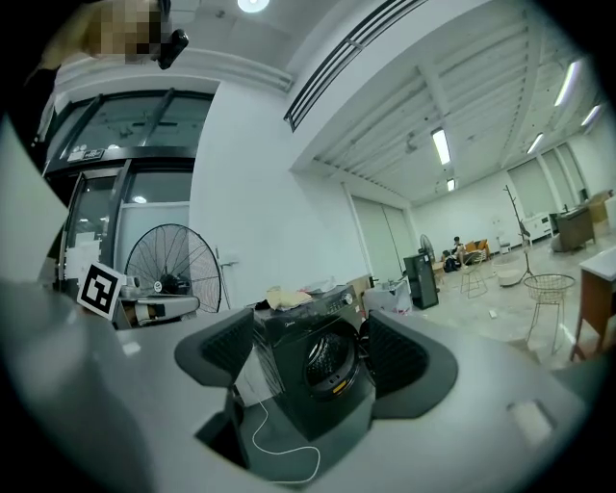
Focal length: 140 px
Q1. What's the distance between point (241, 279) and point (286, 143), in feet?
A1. 6.7 feet

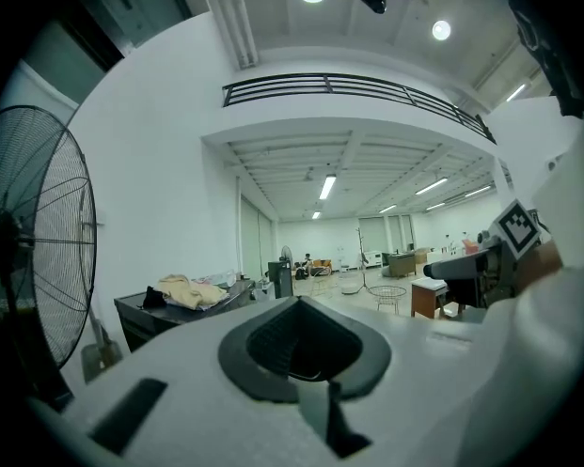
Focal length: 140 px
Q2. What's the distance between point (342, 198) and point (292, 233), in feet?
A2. 8.0 feet

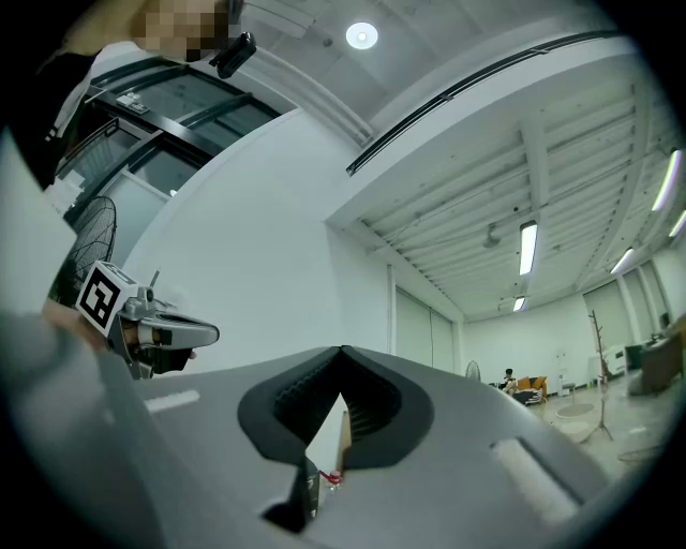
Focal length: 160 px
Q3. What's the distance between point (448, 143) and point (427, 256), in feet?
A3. 5.6 feet

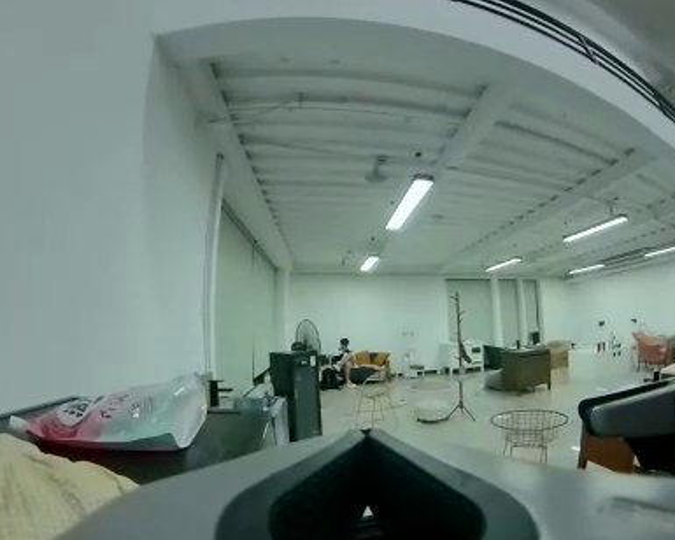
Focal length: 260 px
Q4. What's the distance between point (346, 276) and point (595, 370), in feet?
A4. 17.3 feet

